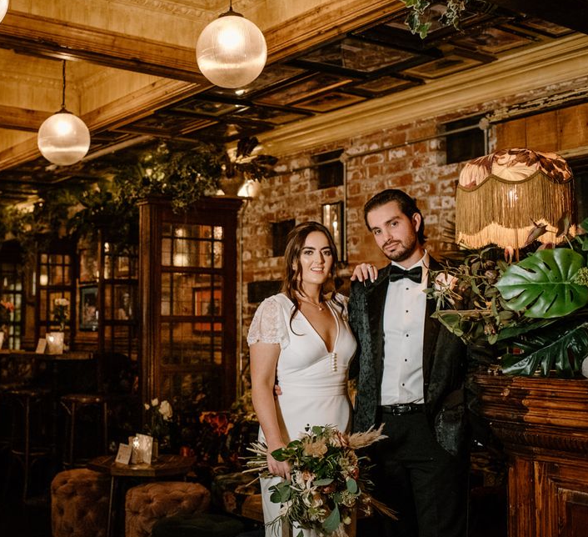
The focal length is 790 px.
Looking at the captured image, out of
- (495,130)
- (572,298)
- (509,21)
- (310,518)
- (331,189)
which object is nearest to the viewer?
(572,298)

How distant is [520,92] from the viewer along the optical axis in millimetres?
5437

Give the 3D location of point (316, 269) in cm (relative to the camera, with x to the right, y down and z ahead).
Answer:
(10, 1, 345)

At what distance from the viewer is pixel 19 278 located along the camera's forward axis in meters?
12.9

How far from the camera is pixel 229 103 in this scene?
6.48 meters

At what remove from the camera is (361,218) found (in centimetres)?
662

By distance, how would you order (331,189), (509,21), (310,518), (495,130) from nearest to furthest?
(310,518) < (509,21) < (495,130) < (331,189)

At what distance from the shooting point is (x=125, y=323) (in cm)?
852

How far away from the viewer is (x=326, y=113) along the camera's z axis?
22.5ft

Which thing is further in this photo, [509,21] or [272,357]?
[509,21]

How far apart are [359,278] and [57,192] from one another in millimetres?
8060

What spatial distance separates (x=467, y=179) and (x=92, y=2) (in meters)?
2.86

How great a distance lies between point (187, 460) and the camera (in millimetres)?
5333

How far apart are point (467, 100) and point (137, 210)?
4037 mm

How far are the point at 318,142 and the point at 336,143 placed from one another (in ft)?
0.78

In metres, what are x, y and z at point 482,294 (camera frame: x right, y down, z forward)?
(0.54, 0.08, 2.29)

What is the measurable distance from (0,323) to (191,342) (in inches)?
247

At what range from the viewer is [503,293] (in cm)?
183

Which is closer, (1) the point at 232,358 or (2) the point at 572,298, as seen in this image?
(2) the point at 572,298

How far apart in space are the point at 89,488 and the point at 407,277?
10.5 ft

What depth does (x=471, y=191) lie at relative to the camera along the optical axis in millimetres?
4207

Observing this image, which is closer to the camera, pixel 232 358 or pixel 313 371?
pixel 313 371

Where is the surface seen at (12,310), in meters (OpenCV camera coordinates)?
(-4.48, 0.67, 12.64)
